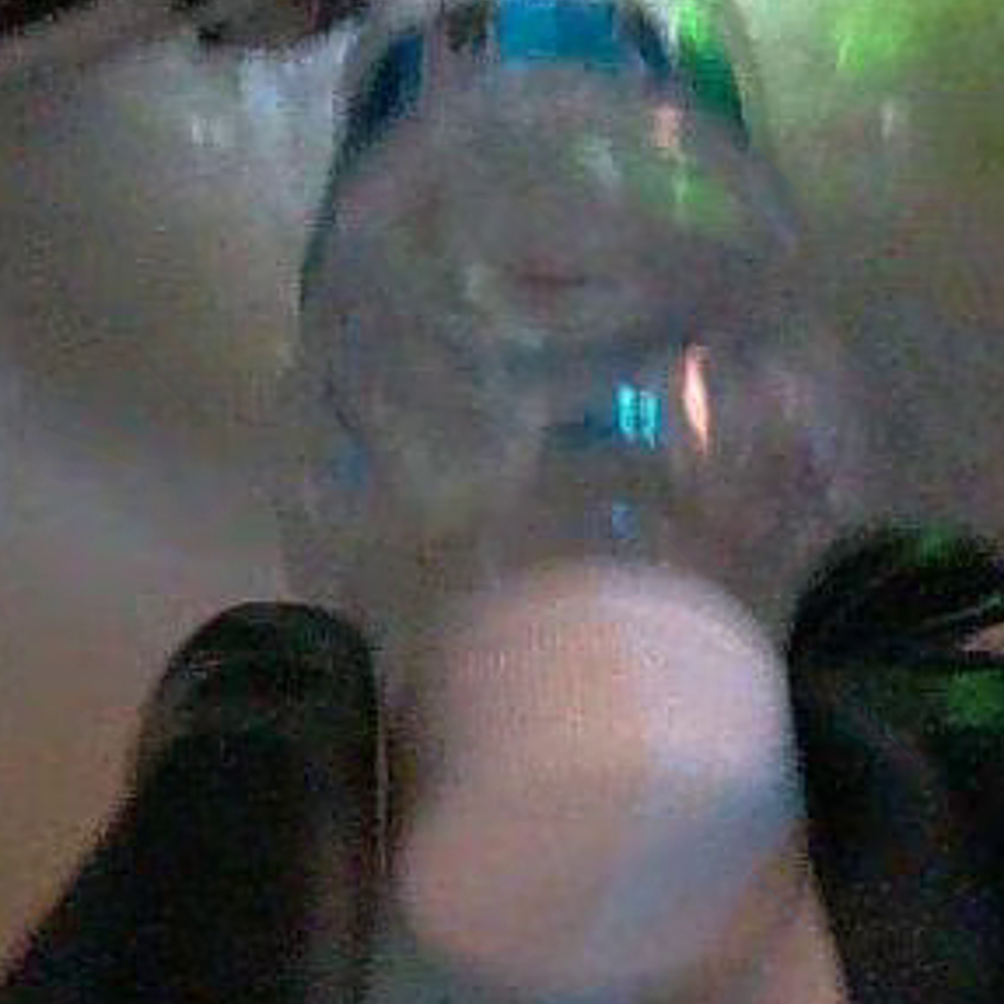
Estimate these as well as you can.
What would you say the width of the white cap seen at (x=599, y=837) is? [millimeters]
24 millimeters or so.

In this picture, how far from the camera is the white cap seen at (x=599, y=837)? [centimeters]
Its depth is about 9.0 centimeters.

